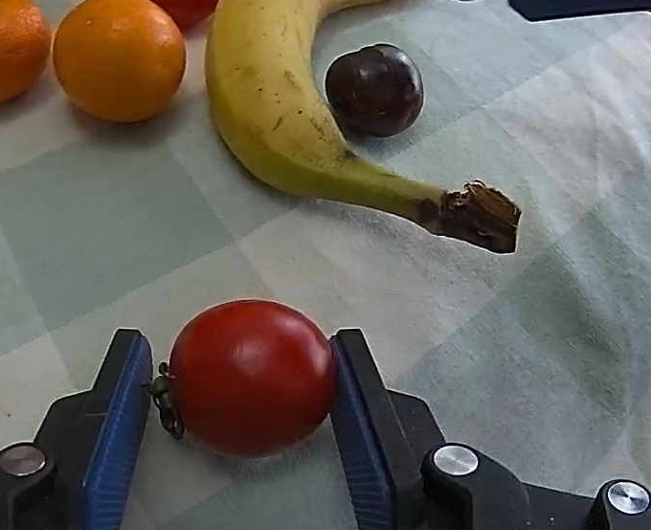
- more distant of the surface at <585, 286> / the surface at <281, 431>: The surface at <585, 286>.
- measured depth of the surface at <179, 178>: 0.17 meters.
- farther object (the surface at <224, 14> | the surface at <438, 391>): The surface at <224, 14>.
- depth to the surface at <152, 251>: 0.15 meters.
